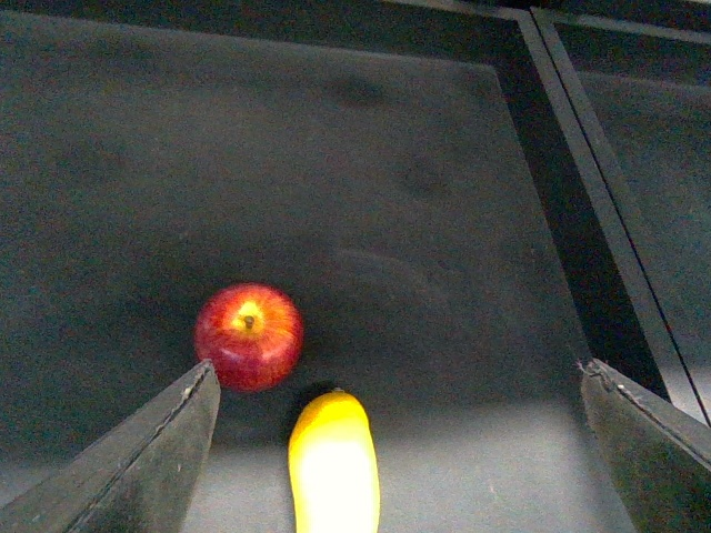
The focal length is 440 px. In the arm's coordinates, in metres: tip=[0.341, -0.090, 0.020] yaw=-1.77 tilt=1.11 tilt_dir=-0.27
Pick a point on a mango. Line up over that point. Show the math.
Mango: pixel (334, 468)
Spot straight below the gripper: (315, 490)
Error right in the image ≈ 0.012 m
Error up in the image ≈ 0.013 m
Image right, in the arm's axes = (cos(yaw), sin(yaw)) = (cos(-1.77), sin(-1.77)) = (-0.198, -0.980)
Image up, in the arm's axes = (-sin(yaw), cos(yaw)) = (0.980, -0.198)
Move = error right × image right + error up × image up = 0.012 × (-0.198, -0.980) + 0.013 × (0.980, -0.198) = (0.010, -0.014) m
New position = tip + move = (0.341, -0.090) + (0.010, -0.014) = (0.351, -0.104) m
Distance to move = √(0.010² + (-0.014)²) = 0.017 m
Already lined up (within 0.02 m)? 0.017 < 0.02, so yes
